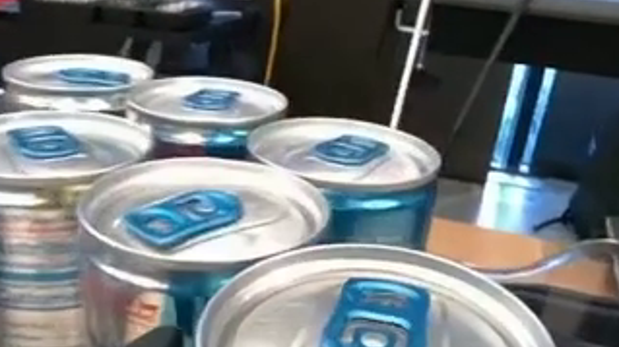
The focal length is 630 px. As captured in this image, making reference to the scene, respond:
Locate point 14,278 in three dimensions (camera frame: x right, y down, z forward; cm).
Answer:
(-7.6, 2.7, 15.5)

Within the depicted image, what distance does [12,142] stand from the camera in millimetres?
160

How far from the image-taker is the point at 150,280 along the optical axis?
0.395 feet

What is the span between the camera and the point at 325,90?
2584mm

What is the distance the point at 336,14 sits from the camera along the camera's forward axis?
250.9cm

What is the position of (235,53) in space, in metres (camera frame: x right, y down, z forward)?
(-0.261, -0.415, 2.248)

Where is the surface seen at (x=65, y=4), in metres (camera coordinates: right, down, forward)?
(-0.698, -0.477, 1.811)

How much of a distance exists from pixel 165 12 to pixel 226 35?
0.294 m

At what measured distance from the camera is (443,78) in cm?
68.1

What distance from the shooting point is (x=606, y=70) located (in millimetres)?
612

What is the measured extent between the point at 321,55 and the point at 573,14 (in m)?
1.998

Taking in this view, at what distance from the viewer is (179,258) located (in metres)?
0.119

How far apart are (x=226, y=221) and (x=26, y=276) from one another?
6.2 centimetres

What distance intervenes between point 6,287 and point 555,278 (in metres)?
0.307

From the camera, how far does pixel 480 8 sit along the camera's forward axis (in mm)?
633

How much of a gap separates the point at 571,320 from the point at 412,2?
42.1 cm

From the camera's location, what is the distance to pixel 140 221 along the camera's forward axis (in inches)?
5.12

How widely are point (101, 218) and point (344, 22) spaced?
245.0 cm
